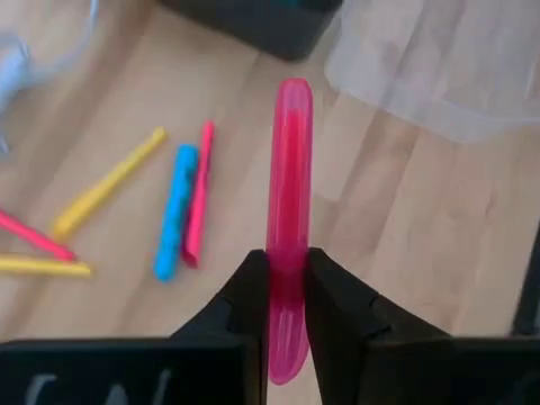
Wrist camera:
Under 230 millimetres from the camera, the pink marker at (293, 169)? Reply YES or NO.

YES

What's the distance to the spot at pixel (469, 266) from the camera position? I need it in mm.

Roughly 361 millimetres from the viewpoint.

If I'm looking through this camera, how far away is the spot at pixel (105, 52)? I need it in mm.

Estimated at 351 millimetres.

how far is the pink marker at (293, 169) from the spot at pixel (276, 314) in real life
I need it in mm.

I'd say 41 millimetres.

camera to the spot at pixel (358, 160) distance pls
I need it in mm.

That's 366 millimetres.

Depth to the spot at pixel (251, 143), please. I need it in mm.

Approximately 353 millimetres.

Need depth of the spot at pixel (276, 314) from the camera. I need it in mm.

About 102 millimetres from the camera.

